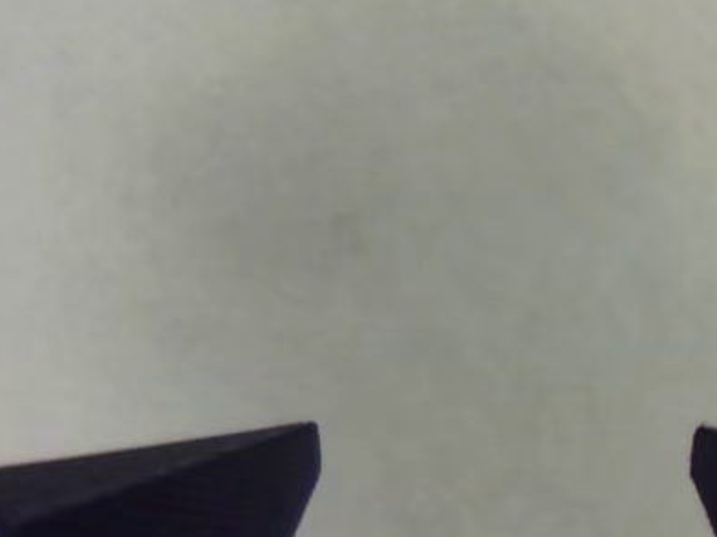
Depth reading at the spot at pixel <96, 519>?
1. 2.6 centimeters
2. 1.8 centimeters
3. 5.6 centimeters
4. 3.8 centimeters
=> 3. 5.6 centimeters
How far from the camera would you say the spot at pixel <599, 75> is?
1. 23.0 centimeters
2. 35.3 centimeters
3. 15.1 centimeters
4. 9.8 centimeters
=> 1. 23.0 centimeters
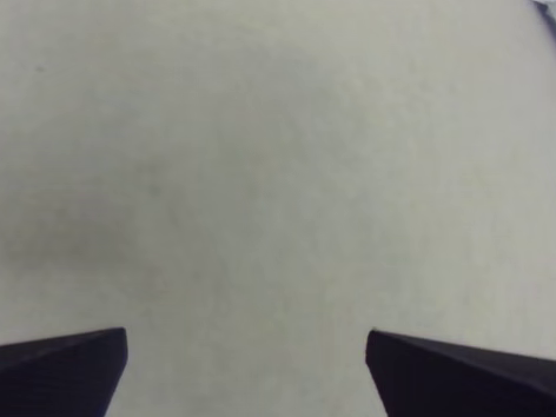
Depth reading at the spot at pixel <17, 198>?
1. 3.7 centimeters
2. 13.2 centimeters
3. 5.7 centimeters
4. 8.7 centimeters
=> 2. 13.2 centimeters
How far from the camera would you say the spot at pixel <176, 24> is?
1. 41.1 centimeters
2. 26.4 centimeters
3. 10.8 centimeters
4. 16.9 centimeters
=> 4. 16.9 centimeters
